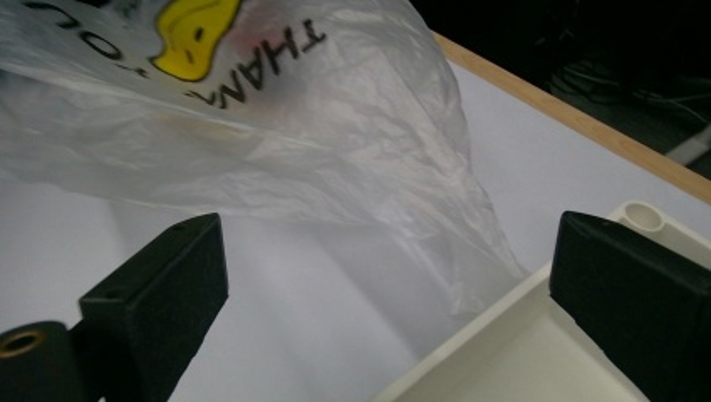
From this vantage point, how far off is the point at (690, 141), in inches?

Estimated at 51.4 in.

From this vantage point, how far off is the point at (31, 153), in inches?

Estimated at 12.4 in.

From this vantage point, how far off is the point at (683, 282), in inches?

Estimated at 2.4 in.

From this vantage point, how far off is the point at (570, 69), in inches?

Estimated at 65.4 in.

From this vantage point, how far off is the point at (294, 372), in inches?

Estimated at 8.0 in.

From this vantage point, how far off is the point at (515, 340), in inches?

Estimated at 8.4 in.

